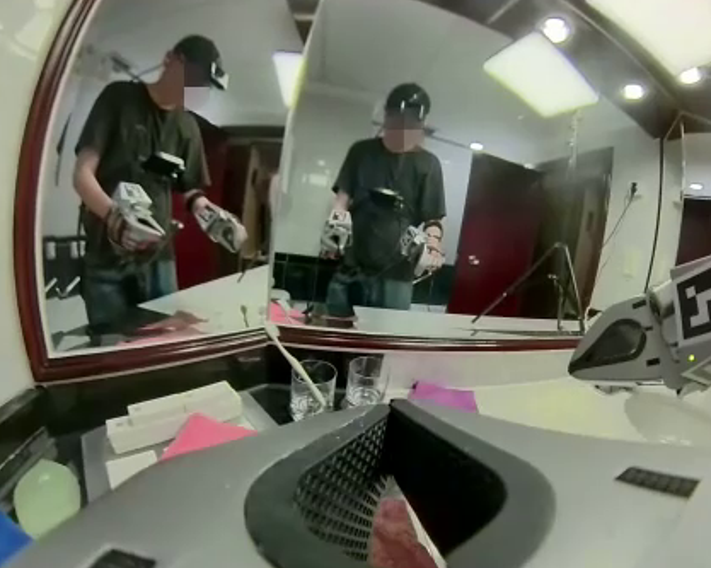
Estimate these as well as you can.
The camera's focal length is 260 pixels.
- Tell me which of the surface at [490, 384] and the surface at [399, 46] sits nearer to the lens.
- The surface at [490, 384].
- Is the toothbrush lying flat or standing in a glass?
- Standing in a glass
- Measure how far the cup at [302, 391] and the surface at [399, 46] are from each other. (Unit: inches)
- 64.4 in.
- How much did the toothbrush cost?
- The photo can't tell me what the toothbrush cost.
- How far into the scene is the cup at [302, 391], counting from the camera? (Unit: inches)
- 16.0 in.
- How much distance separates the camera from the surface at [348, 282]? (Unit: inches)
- 45.9 in.
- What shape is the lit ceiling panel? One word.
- Rectangular
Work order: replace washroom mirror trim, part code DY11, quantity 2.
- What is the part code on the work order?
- DY11
